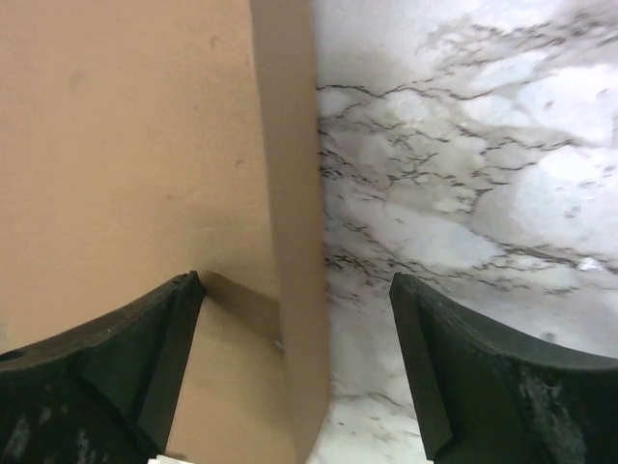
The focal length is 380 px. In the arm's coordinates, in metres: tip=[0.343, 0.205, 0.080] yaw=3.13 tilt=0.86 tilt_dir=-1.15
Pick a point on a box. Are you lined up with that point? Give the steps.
Box: at (159, 137)
Spot straight below the gripper: (297, 284)
Gap right in the image ≈ -0.046 m
Gap up in the image ≈ 0.057 m
Image right, in the arm's axes = (cos(yaw), sin(yaw)) = (cos(3.13), sin(3.13)) = (-1.000, 0.012)
Image up, in the arm's axes = (-sin(yaw), cos(yaw)) = (-0.012, -1.000)
Move = gap right * image right + gap up * image up = -0.046 * (-1.000, 0.012) + 0.057 * (-0.012, -1.000) = (0.045, -0.058) m
Target = tip + move = (0.343, 0.205) + (0.045, -0.058) = (0.388, 0.147) m
Distance to move = sqrt(0.045^2 + (-0.058)^2) = 0.073 m
Lined up (within 0.02 m)? 0.073 >= 0.02, so no
